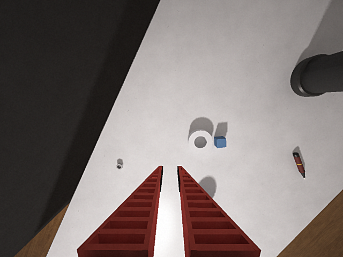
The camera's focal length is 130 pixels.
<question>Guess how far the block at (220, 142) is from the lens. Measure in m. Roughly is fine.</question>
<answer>It's 0.31 meters away.</answer>
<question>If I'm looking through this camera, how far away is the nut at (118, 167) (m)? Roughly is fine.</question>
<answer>Depth: 0.35 meters.</answer>
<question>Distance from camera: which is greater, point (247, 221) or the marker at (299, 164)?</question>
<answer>Point (247, 221) is the more distant one.</answer>
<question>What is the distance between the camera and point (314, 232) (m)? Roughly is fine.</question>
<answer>Approximately 1.31 meters.</answer>
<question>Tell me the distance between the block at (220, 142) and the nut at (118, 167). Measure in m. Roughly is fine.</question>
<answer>approx 0.28 meters</answer>
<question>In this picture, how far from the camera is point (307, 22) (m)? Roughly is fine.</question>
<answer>Its depth is about 0.27 meters.</answer>
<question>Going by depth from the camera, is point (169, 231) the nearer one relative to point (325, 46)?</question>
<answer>No.</answer>
